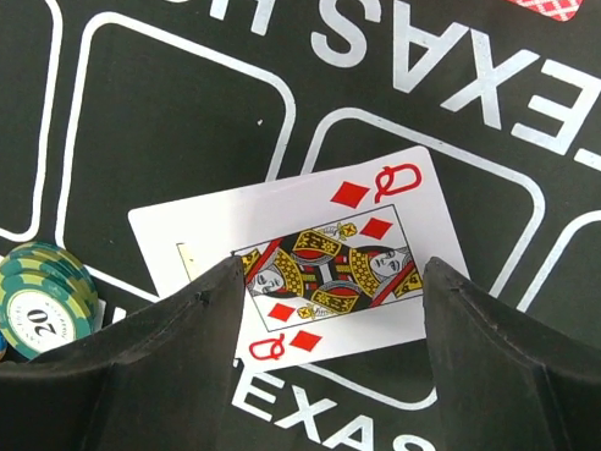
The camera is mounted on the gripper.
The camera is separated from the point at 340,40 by 5 inches.
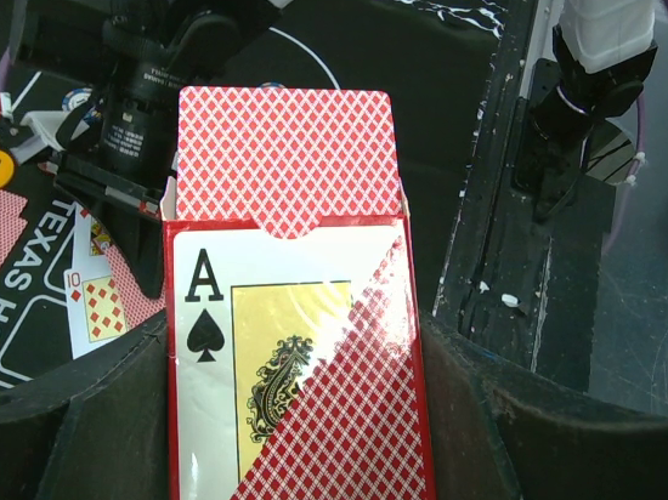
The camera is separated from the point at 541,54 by 25 inches.
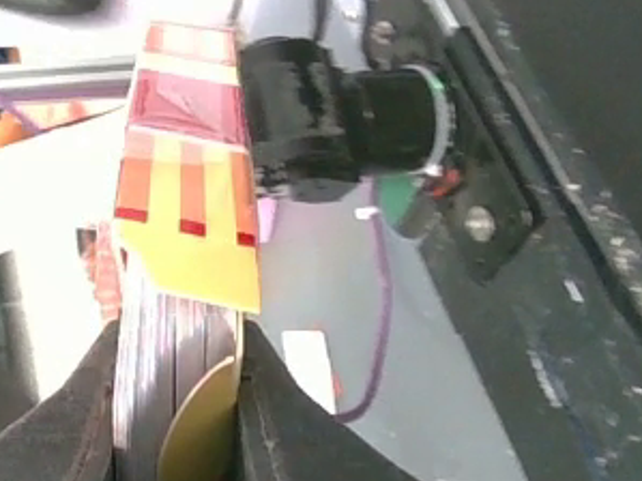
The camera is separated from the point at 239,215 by 5 inches.
